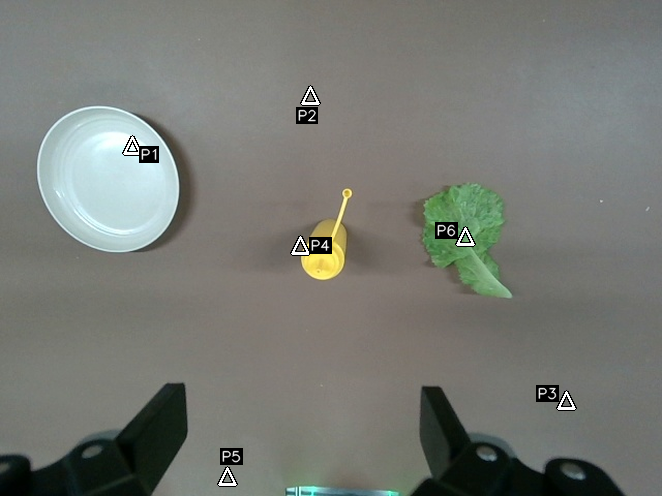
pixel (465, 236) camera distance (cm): 54.2
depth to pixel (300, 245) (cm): 58.1
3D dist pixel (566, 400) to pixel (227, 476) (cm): 57.3
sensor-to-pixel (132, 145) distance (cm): 54.9
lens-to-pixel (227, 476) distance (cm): 68.3
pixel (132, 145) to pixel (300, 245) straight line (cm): 27.0
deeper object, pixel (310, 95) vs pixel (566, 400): pixel (566, 400)
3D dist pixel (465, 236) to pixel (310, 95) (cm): 28.1
